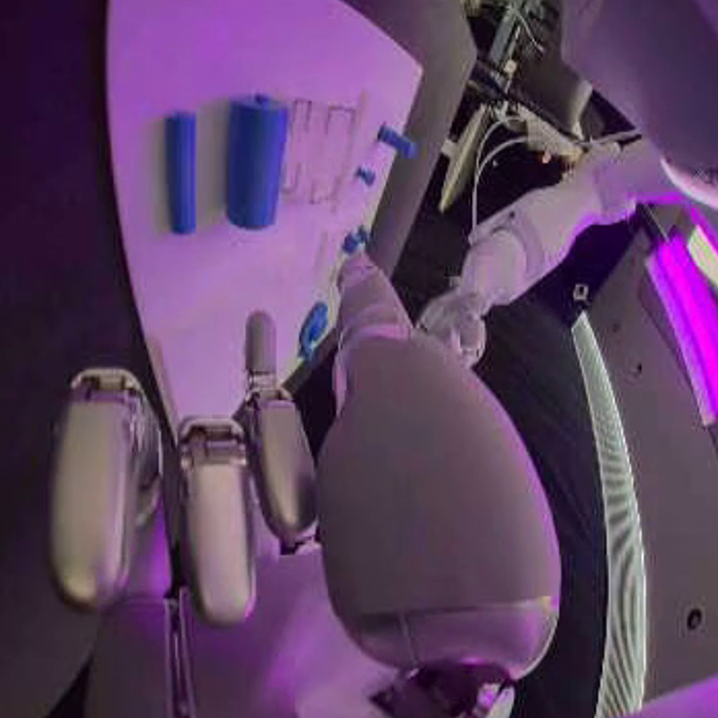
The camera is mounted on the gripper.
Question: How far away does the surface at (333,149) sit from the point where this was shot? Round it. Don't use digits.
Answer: twenty-one centimetres

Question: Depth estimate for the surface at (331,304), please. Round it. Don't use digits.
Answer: forty-one centimetres

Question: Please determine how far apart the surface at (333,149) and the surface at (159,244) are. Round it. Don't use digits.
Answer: fifteen centimetres

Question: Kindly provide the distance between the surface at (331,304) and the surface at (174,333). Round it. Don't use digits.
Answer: twenty-seven centimetres

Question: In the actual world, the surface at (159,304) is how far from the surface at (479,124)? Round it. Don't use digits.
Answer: one hundred seventy-one centimetres

